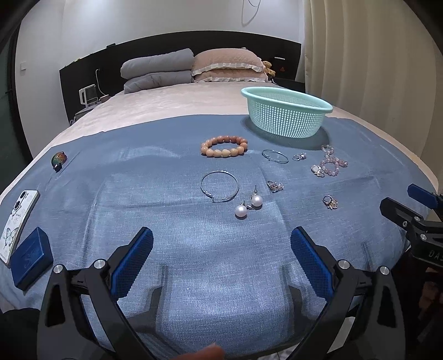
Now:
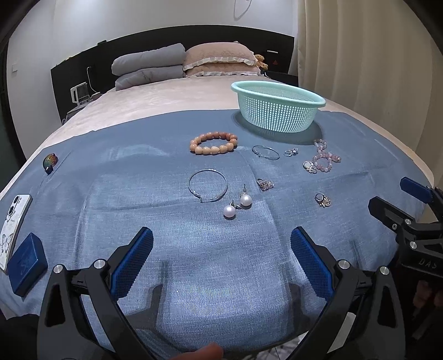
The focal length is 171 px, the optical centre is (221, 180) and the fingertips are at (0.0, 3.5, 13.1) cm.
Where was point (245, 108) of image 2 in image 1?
[255, 113]
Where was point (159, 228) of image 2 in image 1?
[171, 226]
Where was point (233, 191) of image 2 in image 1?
[244, 192]
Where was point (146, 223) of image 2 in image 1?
[157, 221]
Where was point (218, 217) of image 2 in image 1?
[230, 216]
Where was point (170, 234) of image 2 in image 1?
[182, 232]
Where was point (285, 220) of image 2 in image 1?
[294, 221]
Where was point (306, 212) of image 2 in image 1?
[315, 214]
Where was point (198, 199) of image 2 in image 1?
[210, 199]
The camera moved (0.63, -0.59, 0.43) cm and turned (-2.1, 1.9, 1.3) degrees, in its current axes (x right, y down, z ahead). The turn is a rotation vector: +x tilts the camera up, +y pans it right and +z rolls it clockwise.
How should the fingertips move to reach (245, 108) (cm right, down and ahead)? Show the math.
Same point in image 1: (255, 113)
Lens distortion: small
Corrected for the turn = (255, 113) rotated by (2.1, -1.9, -1.3) degrees = (248, 105)
Shift in x = 248 - 245 = 3 px, too small to triangulate
Depth by eye ≈ 30.5 cm
Right of the camera ≈ 4.8 cm
Down from the camera ≈ -14.0 cm
Offset = (right, down, depth) - fingertips = (4.8, -14.0, 30.5) - (0.0, 3.5, 13.1) = (4.8, -17.5, 17.4) cm
Would closing now pinch that exact spot? no
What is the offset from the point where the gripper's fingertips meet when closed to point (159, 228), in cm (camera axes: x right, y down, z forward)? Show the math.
Same point in image 1: (171, 226)
Lens distortion: small
Corrected for the turn = (171, 226) rotated by (2.1, -1.9, -1.3) degrees = (166, 221)
Shift in x = 166 - 159 = 7 px, too small to triangulate
Depth by eye ≈ 15.0 cm
Right of the camera ≈ -5.8 cm
Down from the camera ≈ 4.5 cm
Offset = (right, down, depth) - fingertips = (-5.8, 4.5, 15.0) - (0.0, 3.5, 13.1) = (-5.8, 1.0, 1.9) cm
Would closing now pinch that exact spot? no
